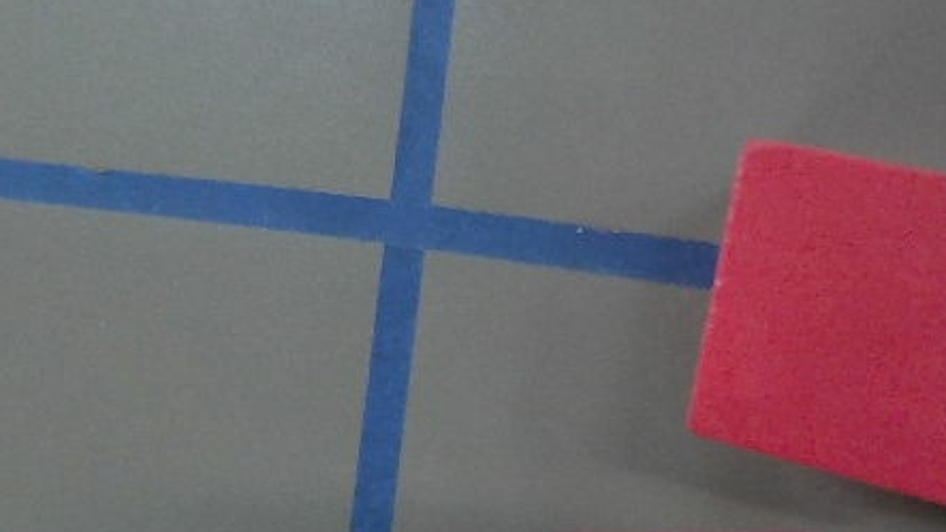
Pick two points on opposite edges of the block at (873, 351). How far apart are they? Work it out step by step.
Physical size ≈ 4.9 cm
Opposite edges: (849, 477), (909, 169)
Apparent size = sqrt((909 - 849)^2 + (477 - 169)^2) = 314 px
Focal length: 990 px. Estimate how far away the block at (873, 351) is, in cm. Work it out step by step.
Depth = focal length * physical size / apparent size = 990 * 4.9 / 314 = 15.4 cm
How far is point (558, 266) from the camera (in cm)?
21.7
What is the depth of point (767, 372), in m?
0.157
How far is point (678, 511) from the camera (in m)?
0.209
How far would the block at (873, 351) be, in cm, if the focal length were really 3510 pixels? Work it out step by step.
Depth = focal length * physical size / apparent size = 3510 * 4.9 / 314 = 54.8 cm
